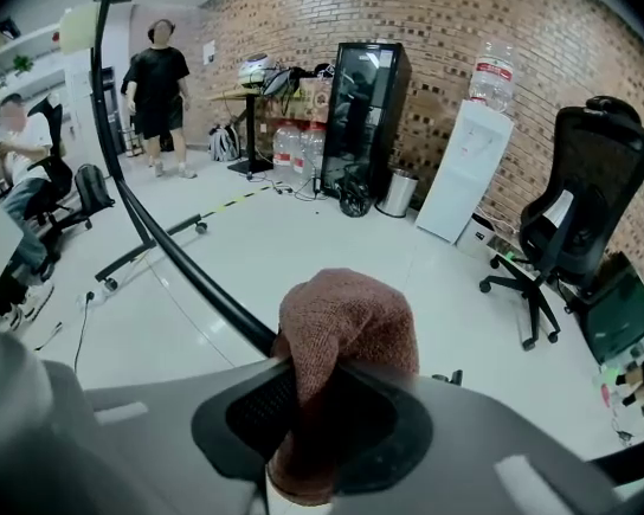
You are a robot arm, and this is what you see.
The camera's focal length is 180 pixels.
depth to the spot at (224, 207) (centimetres) ... 103
the spot at (365, 214) / the spot at (198, 160) distance (centimetres) ... 228
cloth pixel ... (347, 317)
